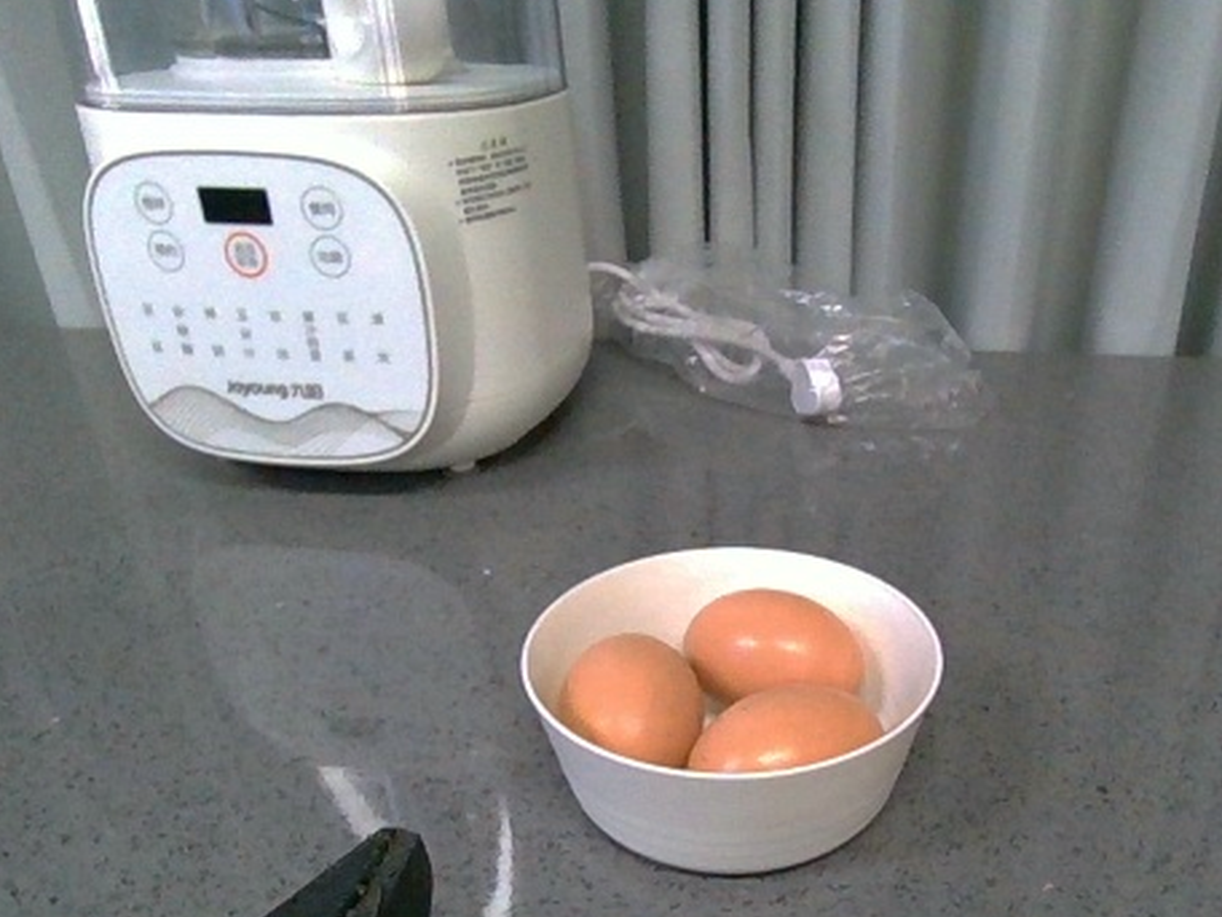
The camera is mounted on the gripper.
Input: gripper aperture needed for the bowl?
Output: 4.3 inches.
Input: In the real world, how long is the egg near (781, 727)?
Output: 1.9 inches.
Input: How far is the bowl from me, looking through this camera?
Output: 10.5 inches.
